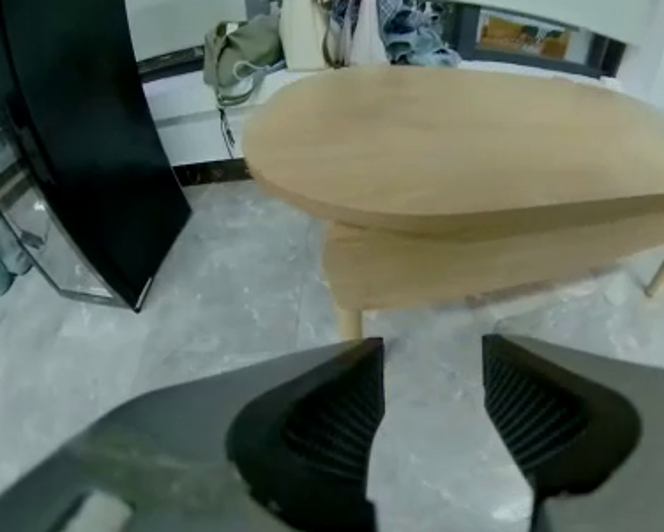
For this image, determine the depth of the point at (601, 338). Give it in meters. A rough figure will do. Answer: Approximately 0.42 meters.
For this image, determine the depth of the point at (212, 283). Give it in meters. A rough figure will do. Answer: Approximately 0.74 meters.
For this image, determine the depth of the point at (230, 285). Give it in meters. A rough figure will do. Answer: Approximately 0.73 meters.
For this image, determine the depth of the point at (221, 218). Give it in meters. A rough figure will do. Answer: Approximately 0.92 meters.
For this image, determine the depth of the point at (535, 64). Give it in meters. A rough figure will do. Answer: Approximately 0.72 meters.
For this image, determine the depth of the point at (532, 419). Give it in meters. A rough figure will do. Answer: Approximately 0.06 meters.
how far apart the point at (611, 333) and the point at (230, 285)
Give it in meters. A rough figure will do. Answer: It comes to 0.96 meters.
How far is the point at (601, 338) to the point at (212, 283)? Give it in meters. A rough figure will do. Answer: Approximately 0.98 meters.
